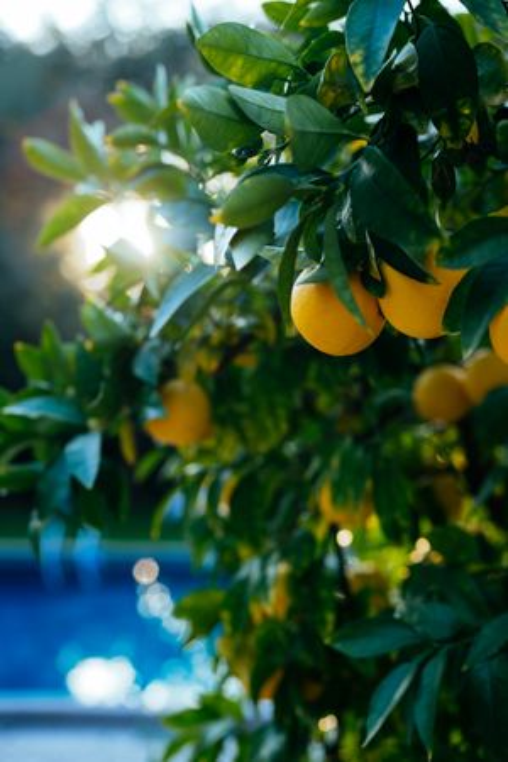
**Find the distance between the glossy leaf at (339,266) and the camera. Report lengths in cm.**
101.4cm.

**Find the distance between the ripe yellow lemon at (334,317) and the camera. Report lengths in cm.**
108.7cm.

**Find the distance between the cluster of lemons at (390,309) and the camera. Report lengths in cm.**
108.6cm.

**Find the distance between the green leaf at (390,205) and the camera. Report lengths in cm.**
99.2cm.

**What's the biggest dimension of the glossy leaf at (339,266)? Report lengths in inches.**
That's around 3.0in.

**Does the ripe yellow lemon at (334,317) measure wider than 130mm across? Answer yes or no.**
no

